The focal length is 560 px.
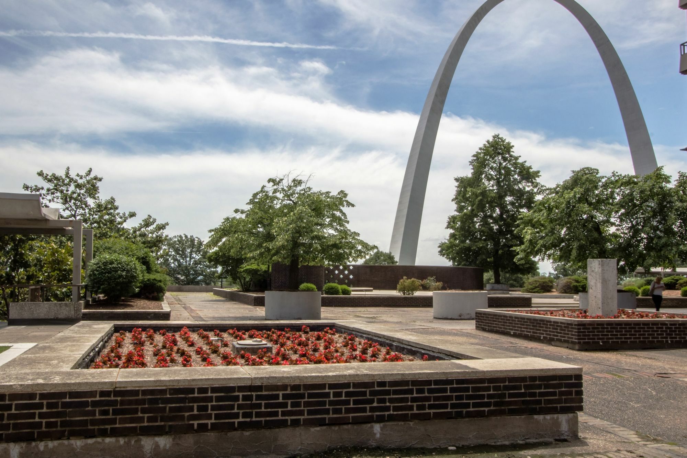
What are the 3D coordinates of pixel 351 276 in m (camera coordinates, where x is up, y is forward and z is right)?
(-3.03, 36.06, 0.49)

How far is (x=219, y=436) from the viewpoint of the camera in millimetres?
4168

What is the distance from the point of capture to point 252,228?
1589 centimetres

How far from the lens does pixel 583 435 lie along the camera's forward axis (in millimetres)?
5020

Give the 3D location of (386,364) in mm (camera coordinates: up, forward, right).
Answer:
(-1188, 4949, 375)

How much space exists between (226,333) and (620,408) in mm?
6059

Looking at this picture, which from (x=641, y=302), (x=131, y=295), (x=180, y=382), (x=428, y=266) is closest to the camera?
(x=180, y=382)

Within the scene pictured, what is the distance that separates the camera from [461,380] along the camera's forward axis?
185 inches

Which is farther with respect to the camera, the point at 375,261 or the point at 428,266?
the point at 375,261

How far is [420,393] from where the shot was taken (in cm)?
458

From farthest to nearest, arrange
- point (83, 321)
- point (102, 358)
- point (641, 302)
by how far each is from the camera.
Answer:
point (641, 302), point (83, 321), point (102, 358)

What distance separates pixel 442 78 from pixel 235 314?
24.7m

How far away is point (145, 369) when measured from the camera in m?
4.50

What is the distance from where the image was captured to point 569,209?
19.2m

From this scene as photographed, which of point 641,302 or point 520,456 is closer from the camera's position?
point 520,456

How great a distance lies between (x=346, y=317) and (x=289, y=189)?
13.8ft

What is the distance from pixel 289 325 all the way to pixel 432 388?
527 cm

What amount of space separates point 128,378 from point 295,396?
124 centimetres

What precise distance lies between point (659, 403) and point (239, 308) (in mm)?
16869

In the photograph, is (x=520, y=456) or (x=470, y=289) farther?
(x=470, y=289)

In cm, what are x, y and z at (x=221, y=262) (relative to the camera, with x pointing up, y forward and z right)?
(-187, 3173, -689)

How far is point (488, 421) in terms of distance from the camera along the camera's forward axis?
4.71 m

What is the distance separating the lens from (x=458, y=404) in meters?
4.66
